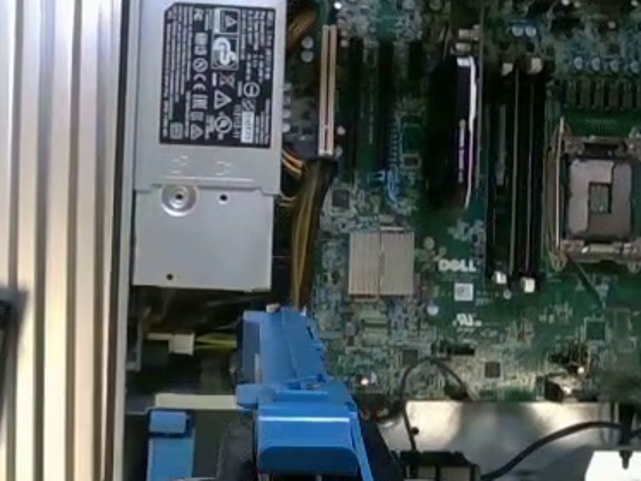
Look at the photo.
[INFO] the surface at [485, 449] camera distance: 19.4 in
[INFO] the surface at [523, 365] camera distance: 19.2 in
[INFO] the surface at [220, 12] camera distance: 11.9 in
[INFO] the surface at [122, 33] camera distance: 11.6 in
[INFO] the surface at [167, 131] camera distance: 11.8 in
[INFO] the surface at [31, 371] camera distance: 17.8 in
[INFO] the surface at [360, 57] depth estimate: 18.1 in
[INFO] spatial distance the surface at [167, 131] to the surface at [31, 371]: 9.7 in
